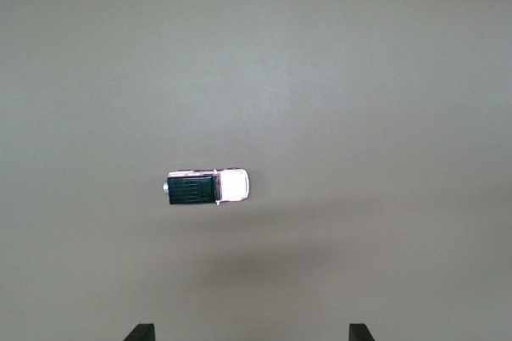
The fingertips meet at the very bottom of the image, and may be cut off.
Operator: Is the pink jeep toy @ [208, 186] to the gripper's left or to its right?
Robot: Left, judging by the image.
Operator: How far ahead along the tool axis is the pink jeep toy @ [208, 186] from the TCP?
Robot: Approx. 0.346 m.
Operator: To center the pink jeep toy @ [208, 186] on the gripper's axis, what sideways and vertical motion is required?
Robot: It's 0.091 m to the left and 0.062 m up in the gripper's frame.
